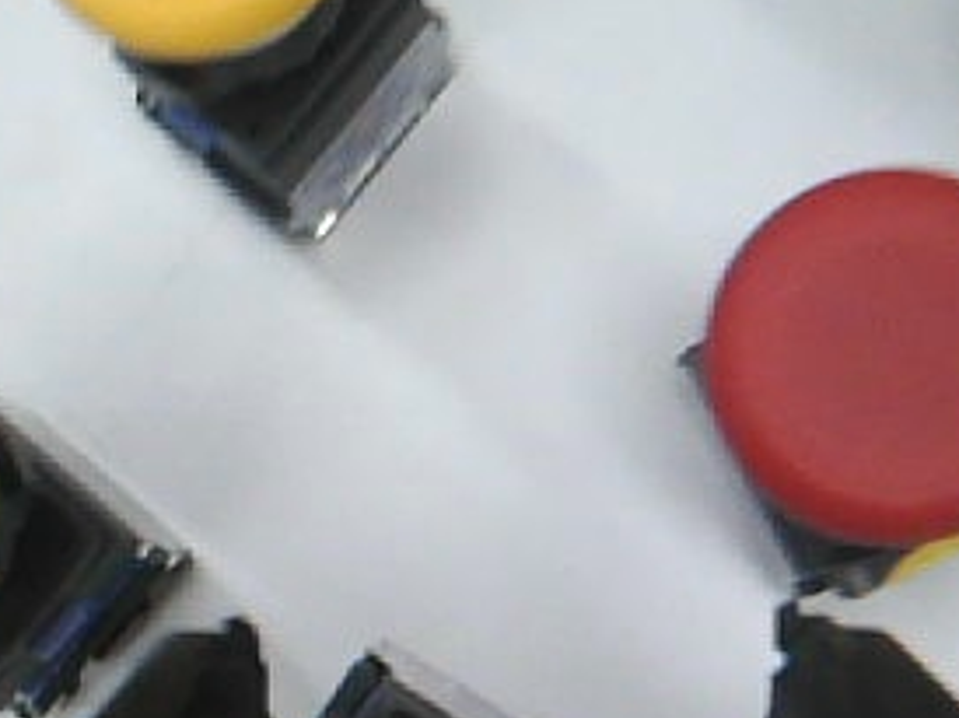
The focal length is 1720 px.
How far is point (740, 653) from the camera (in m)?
0.242
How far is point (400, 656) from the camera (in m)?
0.245
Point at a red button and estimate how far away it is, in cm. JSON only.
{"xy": [894, 351], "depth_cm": 17.2}
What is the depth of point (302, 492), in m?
0.250
